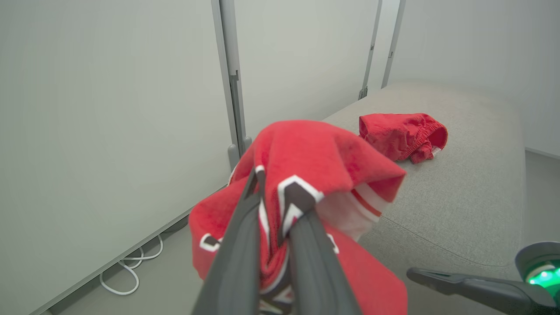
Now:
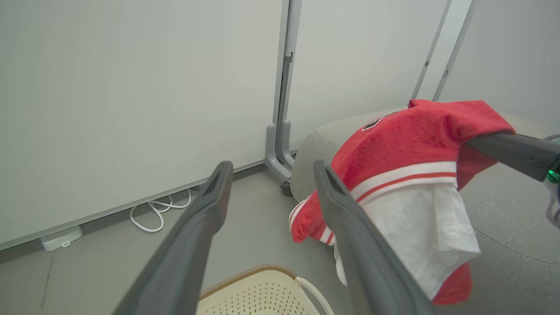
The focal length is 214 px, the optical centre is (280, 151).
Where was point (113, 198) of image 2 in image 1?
[74, 273]
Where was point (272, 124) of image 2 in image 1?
[232, 145]
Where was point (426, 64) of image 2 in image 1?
[371, 48]
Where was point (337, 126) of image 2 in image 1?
hidden
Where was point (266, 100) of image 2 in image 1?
[220, 124]
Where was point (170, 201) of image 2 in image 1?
[141, 253]
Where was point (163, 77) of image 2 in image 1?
[95, 134]
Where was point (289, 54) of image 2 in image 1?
[234, 72]
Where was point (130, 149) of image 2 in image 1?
[78, 219]
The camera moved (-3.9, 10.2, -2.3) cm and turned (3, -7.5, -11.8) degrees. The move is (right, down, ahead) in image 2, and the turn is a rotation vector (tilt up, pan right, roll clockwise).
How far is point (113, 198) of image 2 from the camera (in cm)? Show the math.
Same point in image 1: (74, 273)
Lens distortion: too large to triangulate
Estimated depth ≈ 60.6 cm
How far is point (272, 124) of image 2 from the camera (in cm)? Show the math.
Same point in image 1: (232, 145)
Lens distortion: small
Without the rotation = (232, 145) rotated by (-3, 7.5, 11.8) degrees = (262, 150)
Disparity in y = 150 − 124 = 26 px
Pixels from centre = 150 − 151 = -1 px
Depth = (focal length × move down − pixels from centre × move ahead) / disparity = (214 × 10.2 − (-1) × (-2.3)) / 26 = (2182.8 − 2.3) / 26 = 2180.5 / 26 = 83.9 cm
